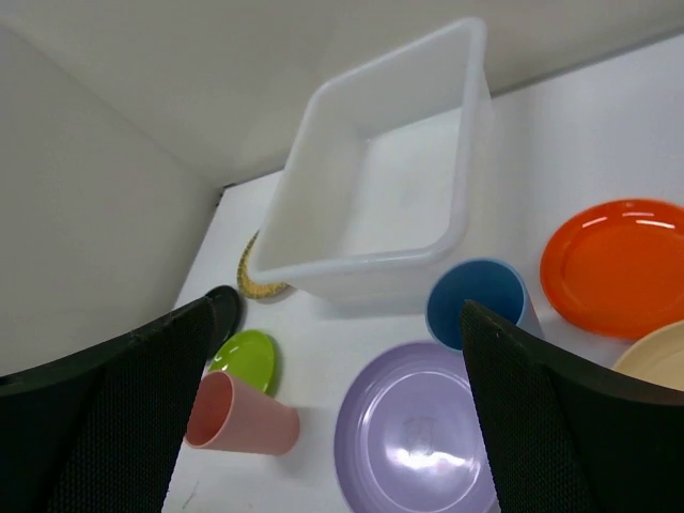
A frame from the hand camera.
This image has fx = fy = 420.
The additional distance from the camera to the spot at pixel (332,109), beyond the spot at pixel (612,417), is 67 cm.
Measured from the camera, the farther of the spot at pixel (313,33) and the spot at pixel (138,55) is the spot at pixel (138,55).
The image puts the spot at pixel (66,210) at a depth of 81 cm.
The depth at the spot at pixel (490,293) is 39 cm.
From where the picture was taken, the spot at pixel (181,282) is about 98 cm away.
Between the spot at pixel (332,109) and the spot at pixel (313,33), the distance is 12 cm.
